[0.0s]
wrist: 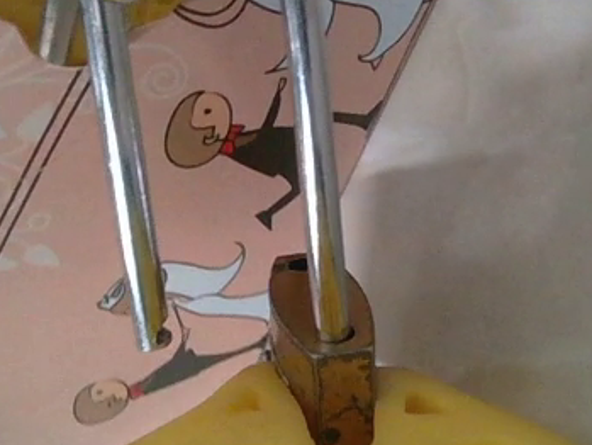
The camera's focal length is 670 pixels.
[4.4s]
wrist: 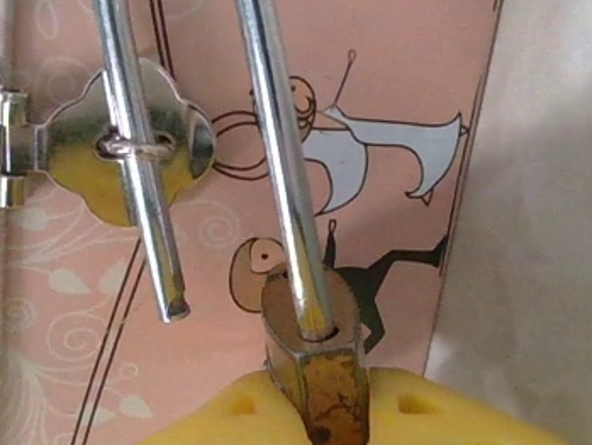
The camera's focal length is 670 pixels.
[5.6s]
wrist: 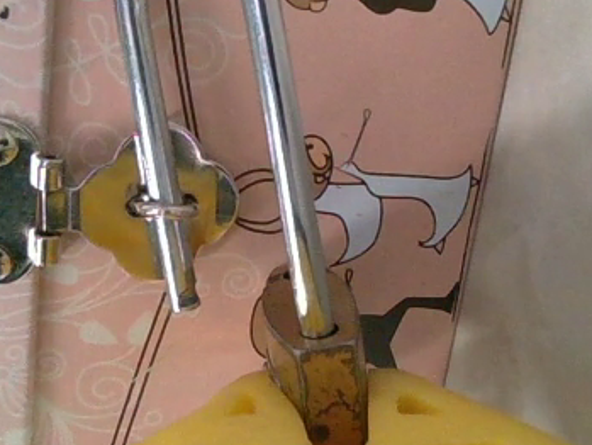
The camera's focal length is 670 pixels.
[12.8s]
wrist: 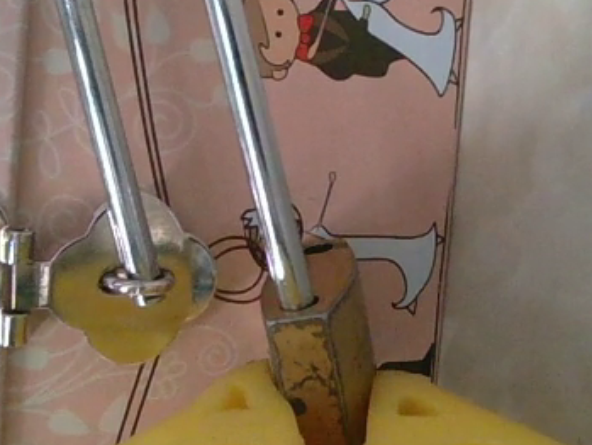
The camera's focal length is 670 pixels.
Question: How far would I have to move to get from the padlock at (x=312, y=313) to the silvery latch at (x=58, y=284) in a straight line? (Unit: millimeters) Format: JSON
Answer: {"answer_mm": 45}

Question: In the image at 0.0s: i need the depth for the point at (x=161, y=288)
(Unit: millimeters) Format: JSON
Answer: {"answer_mm": 90}

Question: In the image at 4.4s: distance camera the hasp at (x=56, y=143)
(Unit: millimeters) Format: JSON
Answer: {"answer_mm": 95}

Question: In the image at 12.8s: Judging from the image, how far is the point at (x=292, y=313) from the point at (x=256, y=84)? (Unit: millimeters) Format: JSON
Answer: {"answer_mm": 29}

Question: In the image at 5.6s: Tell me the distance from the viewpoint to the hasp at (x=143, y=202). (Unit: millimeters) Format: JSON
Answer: {"answer_mm": 96}

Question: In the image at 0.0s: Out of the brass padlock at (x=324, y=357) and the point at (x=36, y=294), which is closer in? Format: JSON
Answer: {"answer": "brass padlock at (x=324, y=357)"}

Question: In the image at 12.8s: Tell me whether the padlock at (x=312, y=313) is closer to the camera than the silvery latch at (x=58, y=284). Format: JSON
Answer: {"answer": true}

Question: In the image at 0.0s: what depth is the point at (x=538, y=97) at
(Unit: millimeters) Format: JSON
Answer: {"answer_mm": 89}

